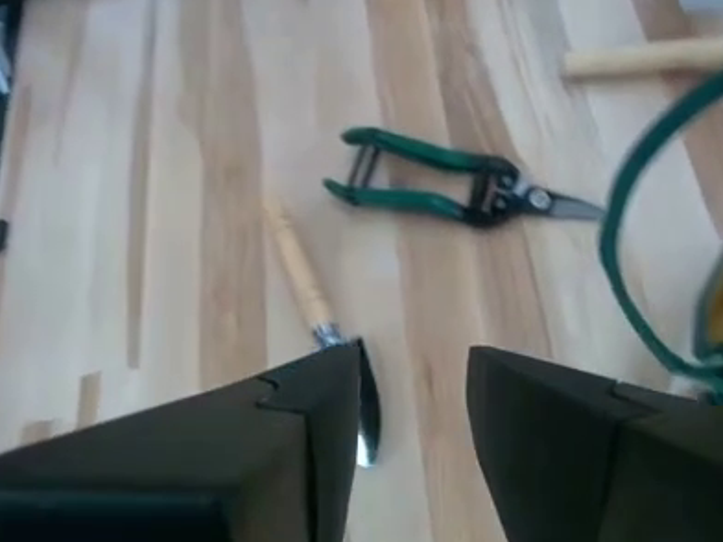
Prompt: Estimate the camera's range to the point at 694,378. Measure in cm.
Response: 17.3 centimetres

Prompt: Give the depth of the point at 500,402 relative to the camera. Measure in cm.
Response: 9.0 centimetres

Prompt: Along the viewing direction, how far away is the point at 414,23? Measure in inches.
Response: 16.9 inches

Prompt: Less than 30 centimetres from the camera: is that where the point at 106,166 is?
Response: No

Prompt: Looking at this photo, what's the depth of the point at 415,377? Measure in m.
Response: 0.339 metres

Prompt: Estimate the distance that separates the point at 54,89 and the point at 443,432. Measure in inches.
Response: 16.9 inches

